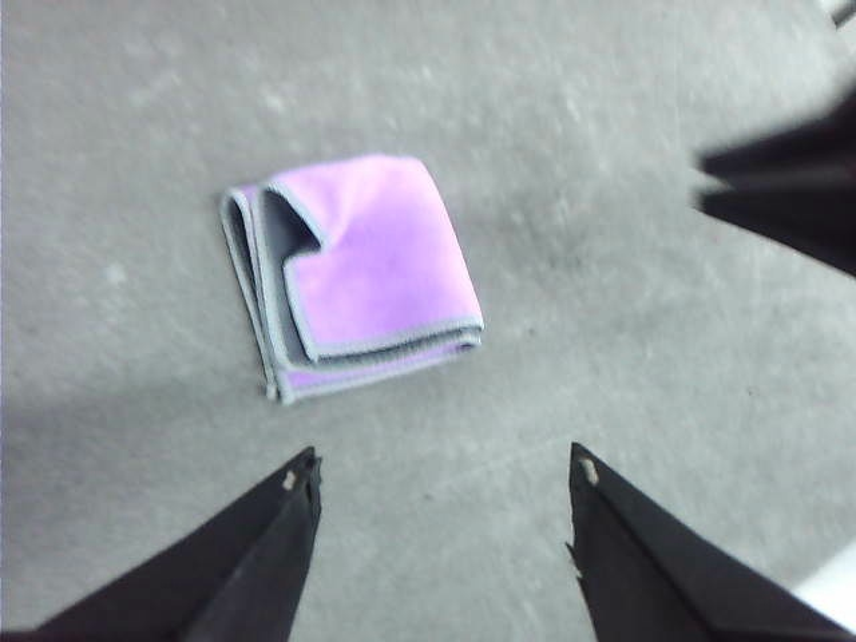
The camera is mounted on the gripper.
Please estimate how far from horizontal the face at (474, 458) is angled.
0°
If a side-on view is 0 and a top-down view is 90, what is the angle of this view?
56°
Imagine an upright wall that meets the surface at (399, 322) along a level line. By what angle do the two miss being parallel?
84°
